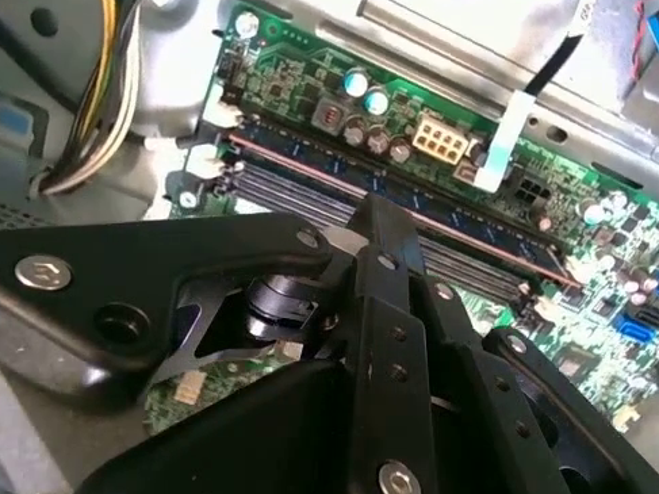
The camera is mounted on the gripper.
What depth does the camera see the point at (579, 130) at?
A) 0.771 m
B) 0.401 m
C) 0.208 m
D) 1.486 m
C) 0.208 m
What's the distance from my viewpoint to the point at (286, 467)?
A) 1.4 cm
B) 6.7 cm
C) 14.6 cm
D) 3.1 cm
B) 6.7 cm
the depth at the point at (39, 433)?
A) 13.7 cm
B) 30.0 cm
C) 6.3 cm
C) 6.3 cm
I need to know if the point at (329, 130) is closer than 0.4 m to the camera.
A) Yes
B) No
A) Yes
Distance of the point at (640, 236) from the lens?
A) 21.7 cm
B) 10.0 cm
A) 21.7 cm
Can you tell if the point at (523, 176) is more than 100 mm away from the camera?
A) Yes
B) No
A) Yes
